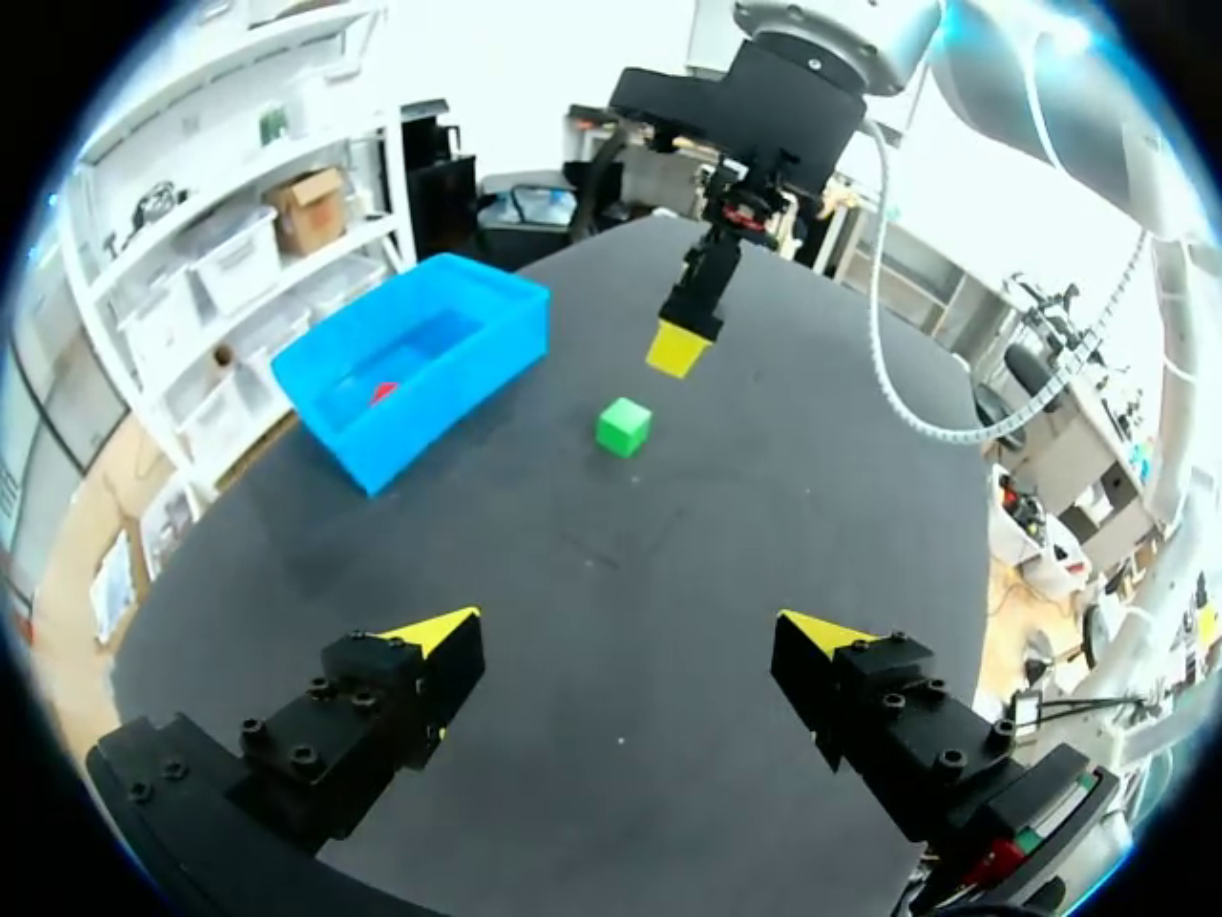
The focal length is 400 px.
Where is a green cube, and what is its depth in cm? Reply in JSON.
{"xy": [625, 425], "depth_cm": 30.3}
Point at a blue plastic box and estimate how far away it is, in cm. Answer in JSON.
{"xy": [459, 392], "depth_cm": 30.3}
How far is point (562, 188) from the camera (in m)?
1.307
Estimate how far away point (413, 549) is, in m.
0.250
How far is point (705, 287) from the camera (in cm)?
15.8
